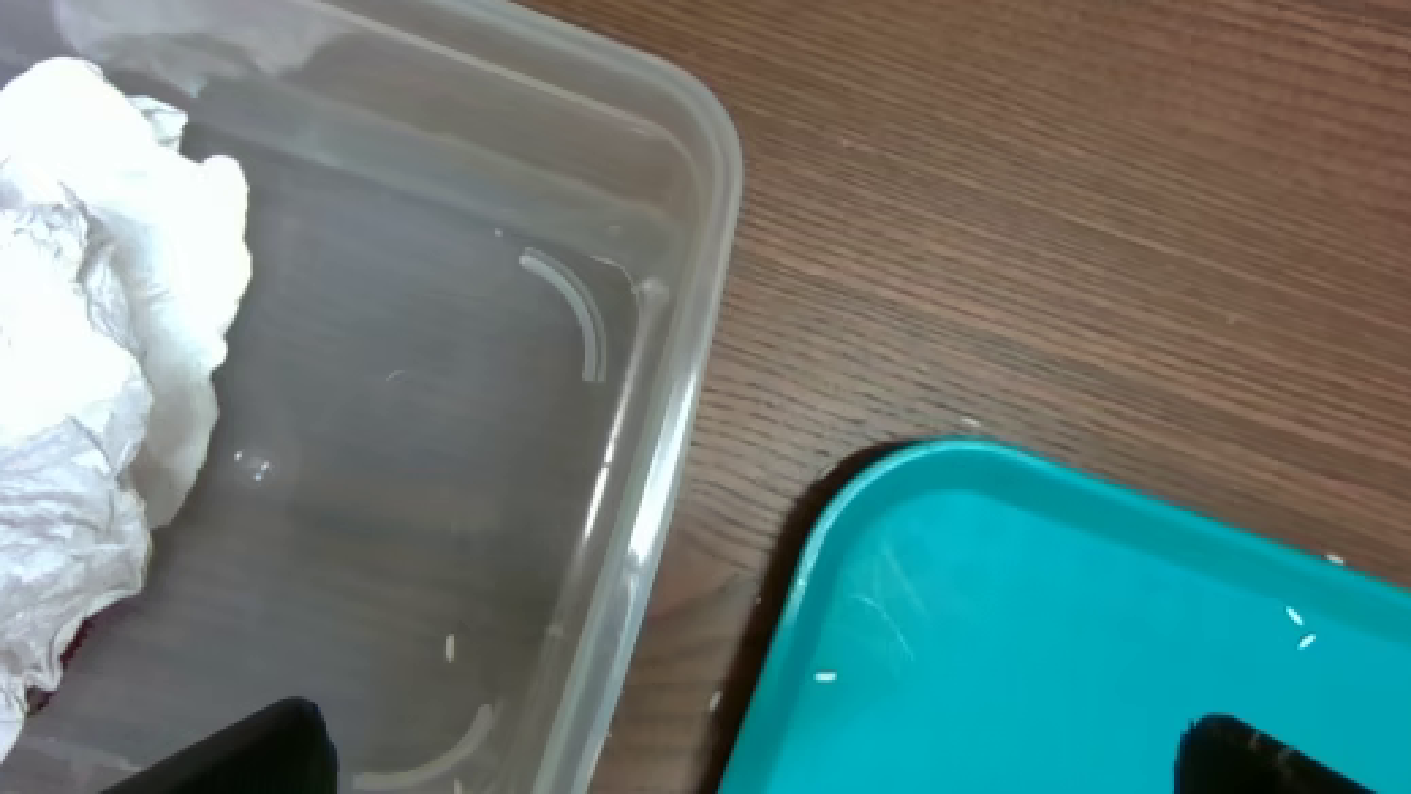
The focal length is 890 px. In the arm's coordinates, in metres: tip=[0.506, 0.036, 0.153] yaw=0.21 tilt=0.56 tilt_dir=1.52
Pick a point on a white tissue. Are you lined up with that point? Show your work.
White tissue: pixel (63, 232)
Where the gripper would land: (666, 603)
Offset right in the picture ≈ -0.131 m
Offset up in the picture ≈ 0.083 m
Picture right, in the arm's axes = (cos(yaw), sin(yaw)) = (cos(0.21), sin(0.21)) = (0.978, 0.208)
Picture up, in the arm's axes = (-sin(yaw), cos(yaw)) = (-0.208, 0.978)
Move = offset right × picture right + offset up × picture up = -0.131 × (0.978, 0.208) + 0.083 × (-0.208, 0.978) = (-0.145, 0.054) m
Target = tip + move = (0.506, 0.036) + (-0.145, 0.054) = (0.361, 0.090) m
Distance to move = √((-0.145)² + 0.054²) = 0.155 m
Lined up (within 0.02 m)? 0.155 ≥ 0.02, so no
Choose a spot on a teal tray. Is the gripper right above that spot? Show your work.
Teal tray: pixel (1031, 615)
Where the gripper would land: (666, 603)
Offset right in the picture ≈ 0.107 m
Offset up in the picture ≈ -0.004 m
Picture right, in the arm's axes = (cos(yaw), sin(yaw)) = (cos(0.21), sin(0.21)) = (0.978, 0.208)
Picture up, in the arm's axes = (-sin(yaw), cos(yaw)) = (-0.208, 0.978)
Move = offset right × picture right + offset up × picture up = 0.107 × (0.978, 0.208) + (-0.004) × (-0.208, 0.978) = (0.105, 0.018) m
Target = tip + move = (0.506, 0.036) + (0.105, 0.018) = (0.611, 0.054) m
Distance to move = √(0.105² + 0.018²) = 0.107 m
Lined up (within 0.02 m)? 0.107 ≥ 0.02, so no
